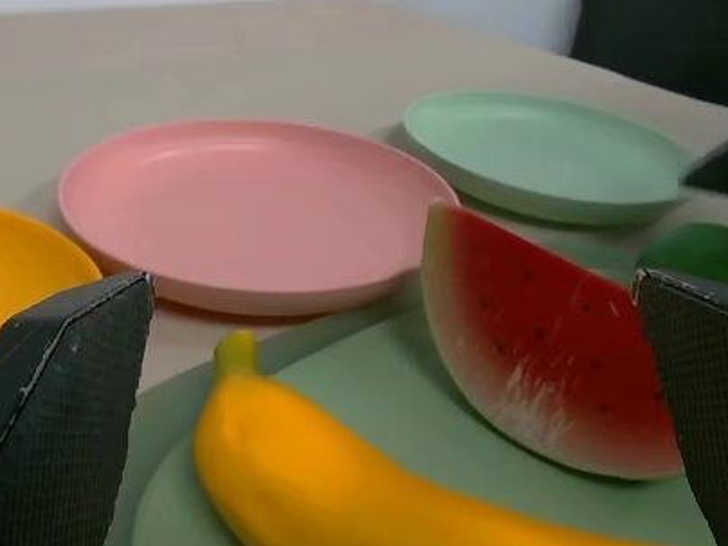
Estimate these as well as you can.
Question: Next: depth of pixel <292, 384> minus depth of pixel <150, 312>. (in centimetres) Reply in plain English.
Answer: Close to 15.1 cm.

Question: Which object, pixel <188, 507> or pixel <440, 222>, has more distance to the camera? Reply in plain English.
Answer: Pixel <440, 222> is further.

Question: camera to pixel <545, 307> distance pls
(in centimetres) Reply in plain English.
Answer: The depth is 23.8 cm.

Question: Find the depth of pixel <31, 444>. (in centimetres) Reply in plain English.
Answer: Close to 6.4 cm.

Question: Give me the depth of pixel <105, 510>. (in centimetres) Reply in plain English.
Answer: Roughly 8.2 cm from the viewpoint.

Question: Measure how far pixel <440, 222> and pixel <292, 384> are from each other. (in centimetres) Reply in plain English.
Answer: Straight line: 8.0 cm.

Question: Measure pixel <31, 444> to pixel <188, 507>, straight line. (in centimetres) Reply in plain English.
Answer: Close to 14.2 cm.

